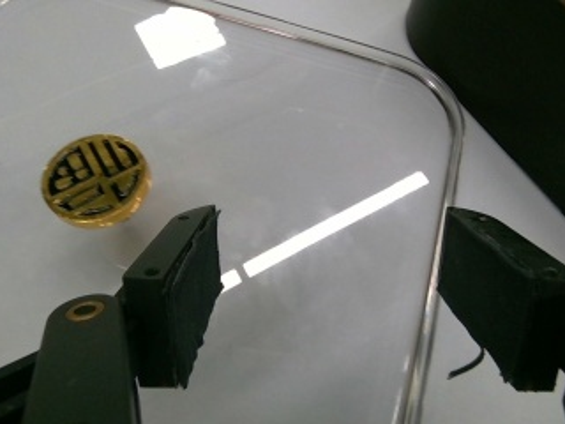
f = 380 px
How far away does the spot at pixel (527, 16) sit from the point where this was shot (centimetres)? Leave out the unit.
14.3

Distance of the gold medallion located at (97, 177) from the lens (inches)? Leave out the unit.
5.0

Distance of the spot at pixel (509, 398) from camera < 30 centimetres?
Yes.

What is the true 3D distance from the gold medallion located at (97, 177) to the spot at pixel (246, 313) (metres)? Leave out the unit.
0.071

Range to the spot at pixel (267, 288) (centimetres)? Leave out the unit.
15.1

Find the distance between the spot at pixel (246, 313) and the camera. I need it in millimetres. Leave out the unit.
146

